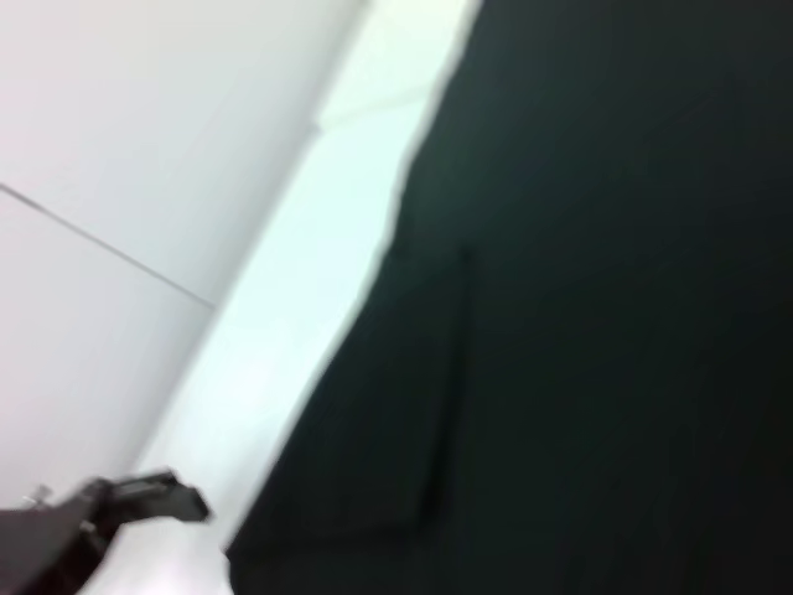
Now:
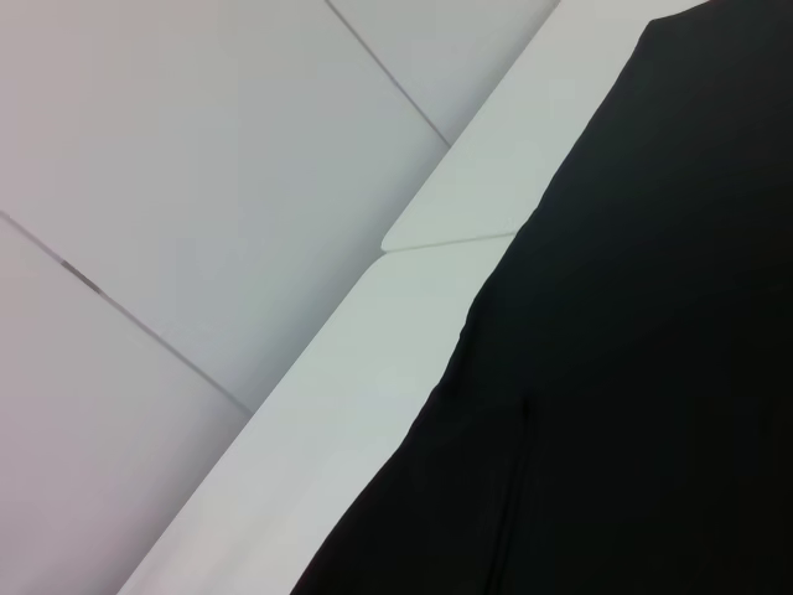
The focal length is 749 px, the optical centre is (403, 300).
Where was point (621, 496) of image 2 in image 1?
[553, 314]
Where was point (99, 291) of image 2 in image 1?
[40, 209]
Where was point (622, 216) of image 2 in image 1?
[540, 51]
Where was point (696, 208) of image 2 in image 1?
[608, 31]
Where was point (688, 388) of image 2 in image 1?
[607, 206]
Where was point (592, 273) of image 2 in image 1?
[516, 113]
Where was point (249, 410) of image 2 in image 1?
[215, 305]
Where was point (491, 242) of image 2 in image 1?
[421, 100]
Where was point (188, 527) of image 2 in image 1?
[175, 419]
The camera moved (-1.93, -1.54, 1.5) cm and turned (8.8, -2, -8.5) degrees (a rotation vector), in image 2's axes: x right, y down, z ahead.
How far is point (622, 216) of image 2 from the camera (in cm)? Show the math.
Match in image 1: (540, 51)
Lens distortion: small
With the camera's turn undone = (540, 51) rotated by (-8.8, 2, 8.5) degrees = (588, 196)
Parallax in x = 588 − 622 = -34 px
Pixels from centre = 588 − 403 = 185 px
Depth = (focal length × move right − pixels from centre × move ahead) ÷ parallax = (749 × (-1.93) − 185 × 1.5) ÷ (-34) = (-1445.57 − 277.5) ÷ (-34) = -1723.07 ÷ (-34) = 50.7 cm
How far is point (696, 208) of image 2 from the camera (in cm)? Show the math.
Match in image 1: (608, 31)
Lens distortion: small
With the camera's turn undone = (608, 31) rotated by (-8.8, 2, 8.5) degrees = (656, 186)
Parallax in x = 656 − 696 = -40 px
Pixels from centre = 656 − 403 = 253 px
Depth = (focal length × move right − pixels from centre × move ahead) ÷ parallax = (749 × (-1.93) − 253 × 1.5) ÷ (-40) = (-1445.57 − 379.5) ÷ (-40) = -1825.07 ÷ (-40) = 45.6 cm
